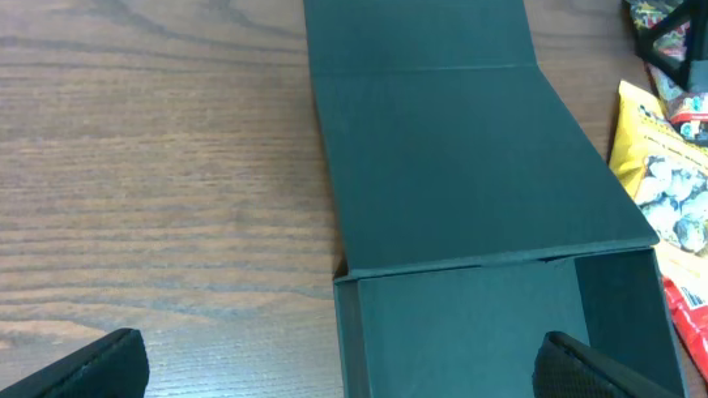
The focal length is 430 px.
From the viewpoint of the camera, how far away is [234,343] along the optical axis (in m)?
0.294

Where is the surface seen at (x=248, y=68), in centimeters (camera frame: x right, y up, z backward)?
(-8.4, 10.4, -33.6)

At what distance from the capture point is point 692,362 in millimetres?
350

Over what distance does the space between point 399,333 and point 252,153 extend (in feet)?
0.572

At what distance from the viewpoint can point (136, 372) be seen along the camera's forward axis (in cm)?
9.1

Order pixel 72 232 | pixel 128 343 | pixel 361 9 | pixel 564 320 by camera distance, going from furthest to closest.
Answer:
pixel 361 9, pixel 564 320, pixel 72 232, pixel 128 343

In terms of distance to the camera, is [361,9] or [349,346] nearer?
[349,346]

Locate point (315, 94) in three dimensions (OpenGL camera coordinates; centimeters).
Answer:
(-3.0, 8.0, -32.7)

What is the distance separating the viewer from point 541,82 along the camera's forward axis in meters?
0.362

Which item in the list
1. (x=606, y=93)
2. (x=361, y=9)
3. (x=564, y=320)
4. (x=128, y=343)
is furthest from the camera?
(x=606, y=93)

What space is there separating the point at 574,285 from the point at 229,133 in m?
0.298

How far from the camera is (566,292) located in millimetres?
341

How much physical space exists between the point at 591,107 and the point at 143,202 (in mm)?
382

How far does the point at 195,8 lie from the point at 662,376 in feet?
1.393

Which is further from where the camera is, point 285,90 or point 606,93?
point 606,93

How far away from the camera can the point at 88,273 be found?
11.26 inches

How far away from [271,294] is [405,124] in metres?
0.158

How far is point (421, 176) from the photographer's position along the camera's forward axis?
0.932 feet

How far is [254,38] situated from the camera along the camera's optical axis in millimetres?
341

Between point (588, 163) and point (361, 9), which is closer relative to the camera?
point (588, 163)

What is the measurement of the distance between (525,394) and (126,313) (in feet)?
0.971

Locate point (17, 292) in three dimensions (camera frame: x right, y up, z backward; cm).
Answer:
(-22.8, -6.4, -27.6)

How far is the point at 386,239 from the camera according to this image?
9.89 inches
